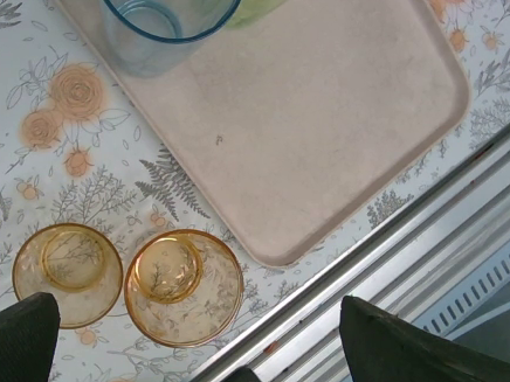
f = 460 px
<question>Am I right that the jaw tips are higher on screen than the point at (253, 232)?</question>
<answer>No.</answer>
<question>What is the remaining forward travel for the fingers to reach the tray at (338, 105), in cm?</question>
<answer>28.4 cm ahead.</answer>
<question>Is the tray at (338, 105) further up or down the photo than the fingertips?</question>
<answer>The tray at (338, 105) is further up in the photo.</answer>
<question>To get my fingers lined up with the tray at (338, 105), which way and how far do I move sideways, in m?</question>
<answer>0.127 m to the right or so.</answer>
